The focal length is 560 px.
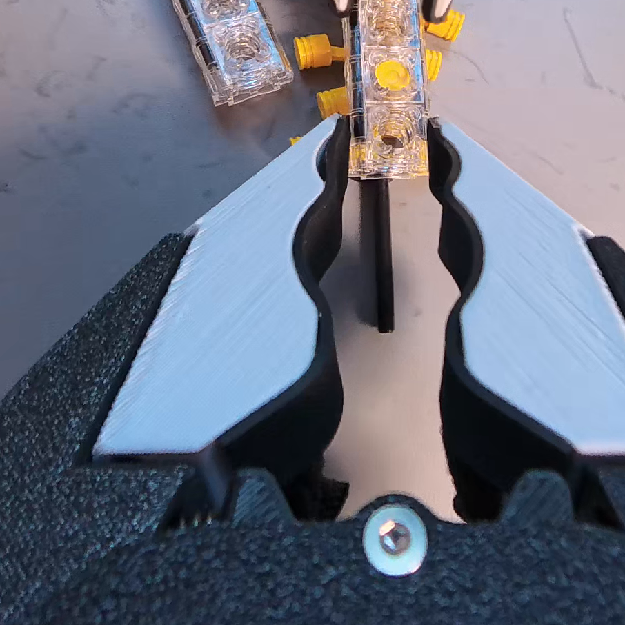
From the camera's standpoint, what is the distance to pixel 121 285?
0.09 meters

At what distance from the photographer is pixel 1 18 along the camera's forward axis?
0.16 metres

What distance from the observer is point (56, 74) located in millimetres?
158

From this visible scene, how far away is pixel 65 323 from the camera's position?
0.16m

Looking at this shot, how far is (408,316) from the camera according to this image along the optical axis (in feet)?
0.54

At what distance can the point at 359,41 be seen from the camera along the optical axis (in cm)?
14.4
